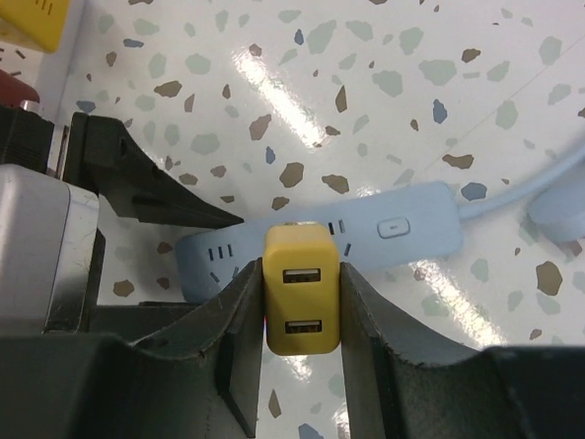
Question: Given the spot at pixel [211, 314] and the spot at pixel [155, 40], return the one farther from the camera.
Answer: the spot at pixel [155, 40]

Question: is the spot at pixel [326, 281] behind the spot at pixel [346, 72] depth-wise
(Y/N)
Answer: N

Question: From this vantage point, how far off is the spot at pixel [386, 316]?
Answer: 9.0 cm

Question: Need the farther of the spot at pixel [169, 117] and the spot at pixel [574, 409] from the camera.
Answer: the spot at pixel [169, 117]

